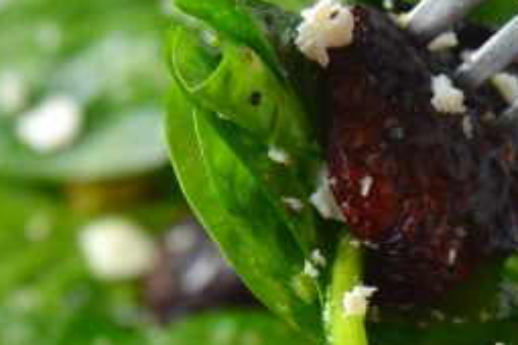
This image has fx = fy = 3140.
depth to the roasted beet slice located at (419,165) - 342 mm.
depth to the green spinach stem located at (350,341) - 331 mm.
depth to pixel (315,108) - 345 mm.
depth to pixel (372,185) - 340 mm.
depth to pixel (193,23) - 333 mm.
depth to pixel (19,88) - 492 mm.
